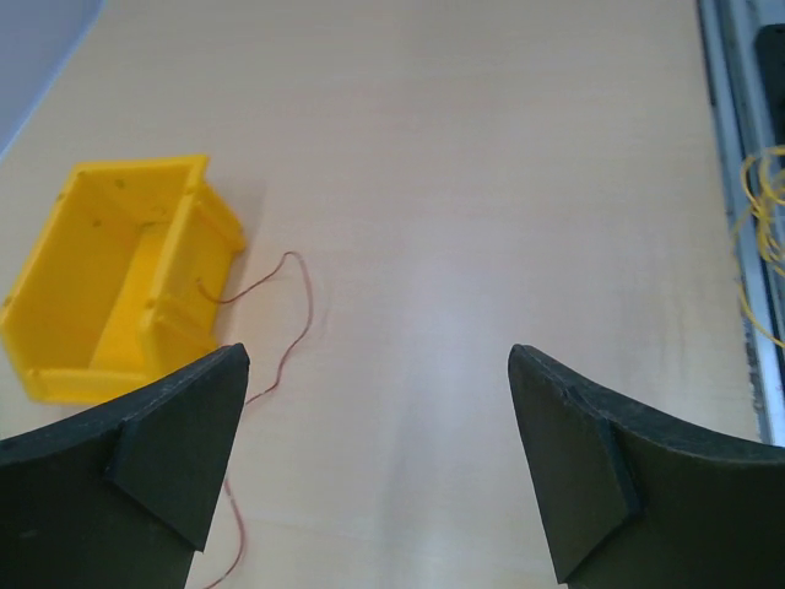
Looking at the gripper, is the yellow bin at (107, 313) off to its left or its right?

left

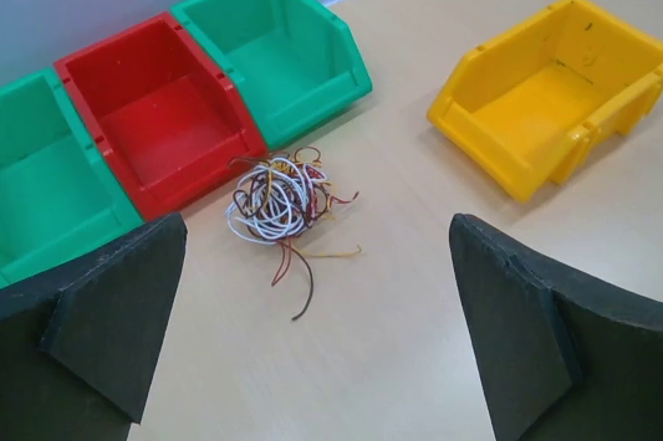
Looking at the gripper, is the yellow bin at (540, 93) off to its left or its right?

right

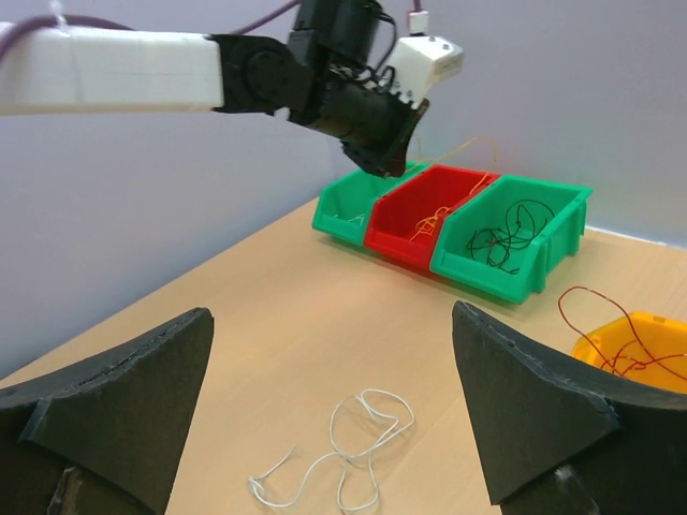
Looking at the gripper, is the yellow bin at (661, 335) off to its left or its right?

right

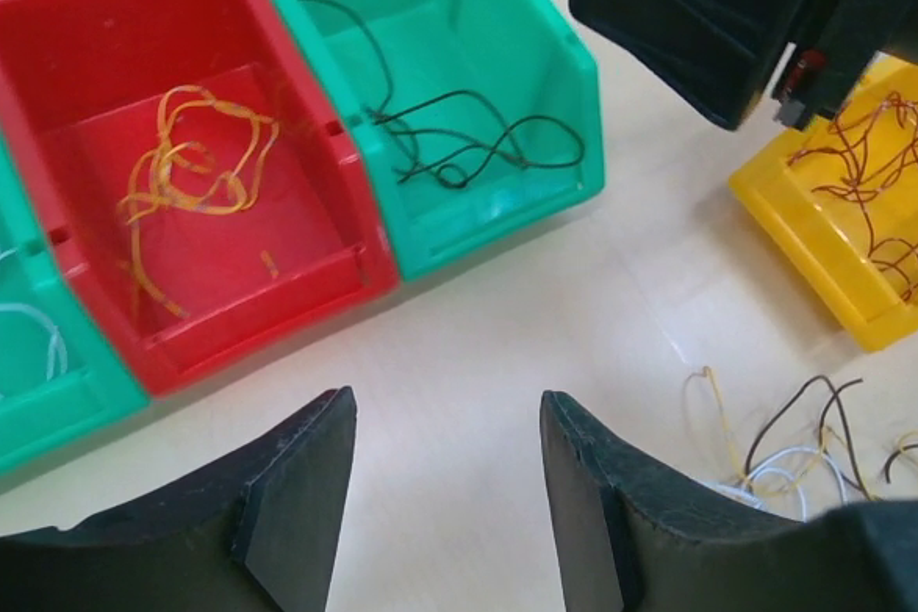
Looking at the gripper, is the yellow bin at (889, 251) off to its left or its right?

right

